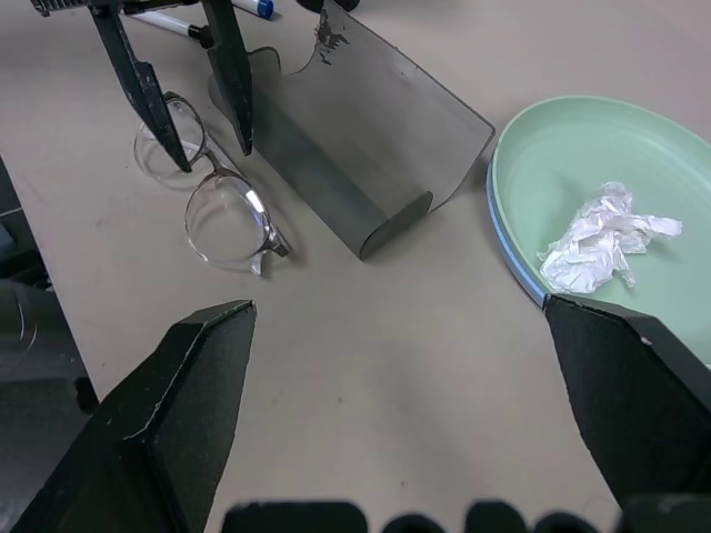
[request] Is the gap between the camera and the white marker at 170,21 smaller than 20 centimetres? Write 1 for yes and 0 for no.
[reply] 0
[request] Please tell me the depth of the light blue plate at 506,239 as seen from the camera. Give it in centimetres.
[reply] 23.5 centimetres.
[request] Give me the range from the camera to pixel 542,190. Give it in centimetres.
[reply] 27.2 centimetres.
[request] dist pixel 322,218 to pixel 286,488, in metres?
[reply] 0.136 metres.
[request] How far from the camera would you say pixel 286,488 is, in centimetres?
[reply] 18.1 centimetres.
